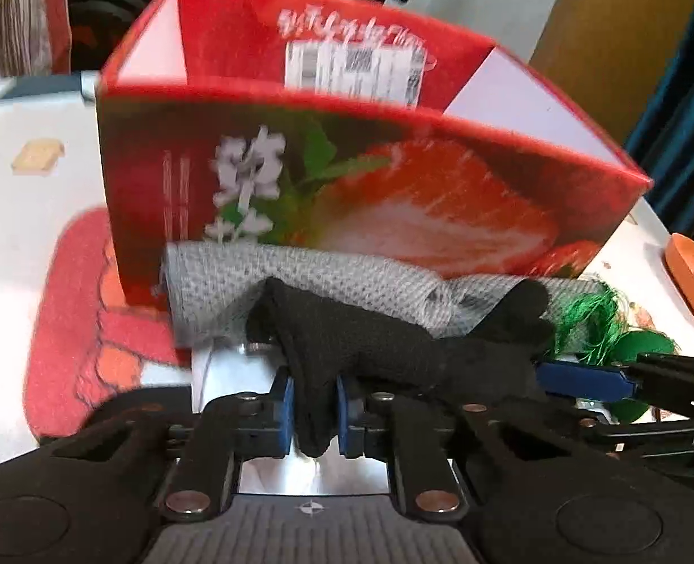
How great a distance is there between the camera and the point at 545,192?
0.20 metres

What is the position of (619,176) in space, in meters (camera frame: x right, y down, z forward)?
(0.160, -0.060, 0.204)

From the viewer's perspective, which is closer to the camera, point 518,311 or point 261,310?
point 261,310

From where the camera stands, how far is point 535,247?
23.8 cm

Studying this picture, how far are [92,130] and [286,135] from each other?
259mm

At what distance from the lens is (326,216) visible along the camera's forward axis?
0.19 metres

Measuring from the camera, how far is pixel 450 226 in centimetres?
20.9

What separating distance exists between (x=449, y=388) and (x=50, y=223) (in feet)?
0.85

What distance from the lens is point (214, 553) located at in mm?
47

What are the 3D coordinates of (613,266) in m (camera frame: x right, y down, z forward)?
(0.278, -0.015, 0.377)

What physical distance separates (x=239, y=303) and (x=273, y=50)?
25.6 cm

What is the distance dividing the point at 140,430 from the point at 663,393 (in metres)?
0.23

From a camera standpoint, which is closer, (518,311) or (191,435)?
(191,435)

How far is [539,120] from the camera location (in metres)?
0.30

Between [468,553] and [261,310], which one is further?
[261,310]

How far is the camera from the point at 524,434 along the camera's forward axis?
0.08 metres

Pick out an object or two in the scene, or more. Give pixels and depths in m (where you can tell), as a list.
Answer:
- black knit glove (377,342): 0.158 m
- grey knit cloth (299,279)
- open red strawberry box (354,178): 0.174 m

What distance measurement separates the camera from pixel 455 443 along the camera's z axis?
89mm
